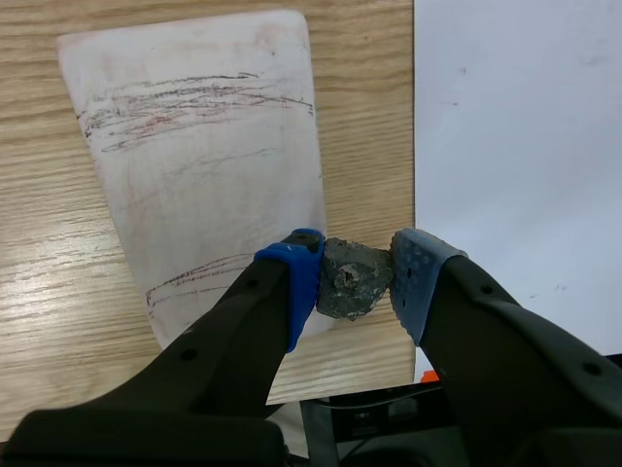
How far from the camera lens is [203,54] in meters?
0.093

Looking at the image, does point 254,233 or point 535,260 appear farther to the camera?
point 535,260

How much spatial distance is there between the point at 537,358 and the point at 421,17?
90mm

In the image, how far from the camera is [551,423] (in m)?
0.069

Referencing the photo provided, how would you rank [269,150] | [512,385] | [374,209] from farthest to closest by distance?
1. [374,209]
2. [269,150]
3. [512,385]

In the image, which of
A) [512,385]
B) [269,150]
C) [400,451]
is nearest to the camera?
[512,385]

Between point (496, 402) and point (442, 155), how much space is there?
7.3cm

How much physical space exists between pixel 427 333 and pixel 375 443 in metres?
0.354

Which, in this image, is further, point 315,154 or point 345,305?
point 345,305

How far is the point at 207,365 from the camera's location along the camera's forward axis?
72mm

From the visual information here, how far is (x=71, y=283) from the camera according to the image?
0.131 meters

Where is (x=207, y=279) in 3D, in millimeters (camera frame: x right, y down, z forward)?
(-34, 12, 121)

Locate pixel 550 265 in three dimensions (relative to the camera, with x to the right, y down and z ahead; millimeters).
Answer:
(89, 9, 143)

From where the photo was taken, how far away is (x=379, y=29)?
4.08 inches

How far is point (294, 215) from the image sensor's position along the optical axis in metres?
0.114

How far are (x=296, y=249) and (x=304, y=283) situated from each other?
0.012 metres

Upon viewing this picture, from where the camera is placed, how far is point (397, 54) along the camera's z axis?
107 mm

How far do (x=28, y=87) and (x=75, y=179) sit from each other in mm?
27

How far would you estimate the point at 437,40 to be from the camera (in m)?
0.106

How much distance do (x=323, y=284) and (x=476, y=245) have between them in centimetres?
5.7

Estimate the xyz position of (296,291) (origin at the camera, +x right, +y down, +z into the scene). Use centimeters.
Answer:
(-0.5, 1.5, 11.3)

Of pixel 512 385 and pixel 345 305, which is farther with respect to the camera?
pixel 345 305

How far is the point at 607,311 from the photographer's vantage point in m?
0.157
